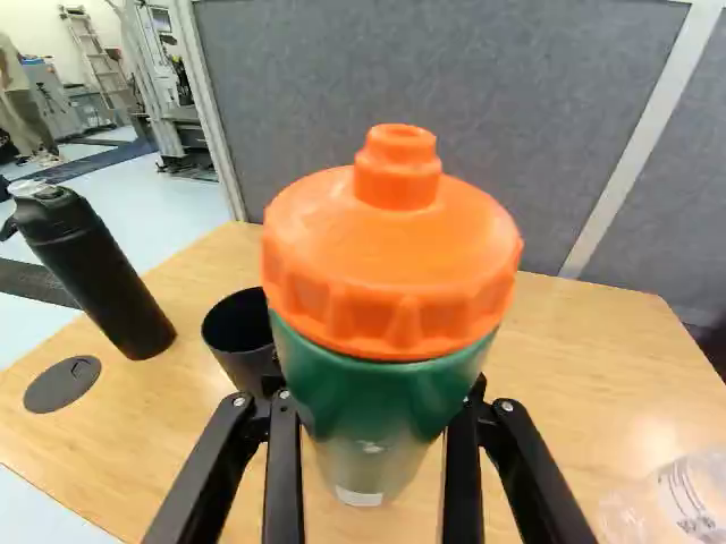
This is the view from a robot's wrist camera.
**Question:** Looking at this photo, what's the depth of the green bottle near (381,397)?
A: 12.9 centimetres B: 25.6 centimetres C: 6.5 centimetres D: 3.3 centimetres
**Answer:** C

**Question:** Tell me the distance from the viewpoint to the spot at pixel (236,481).
A: 10.8 centimetres B: 21.5 centimetres C: 42.9 centimetres D: 5.4 centimetres
**Answer:** A

**Question:** I'd like the distance from the camera to the wooden table near (579,362).
A: 43.1 centimetres B: 62.4 centimetres
**Answer:** A

**Question:** Would you say the spot at pixel (343,283) sits under 2 centimetres away from the camera?
A: Yes B: No
**Answer:** B

**Question:** Measure how much further back the spot at pixel (68,394) is relative to the spot at pixel (109,474).
A: 6.6 centimetres B: 14.0 centimetres
**Answer:** A

**Question:** distance from camera to the spot at pixel (292,83)?
A: 26.4 centimetres B: 54.3 centimetres C: 229.7 centimetres D: 111.7 centimetres
**Answer:** B

**Question:** Quick check: how far is the green bottle near (381,397) from the spot at pixel (236,481)?
A: 12.6 centimetres B: 4.5 centimetres C: 8.9 centimetres D: 6.3 centimetres
**Answer:** C

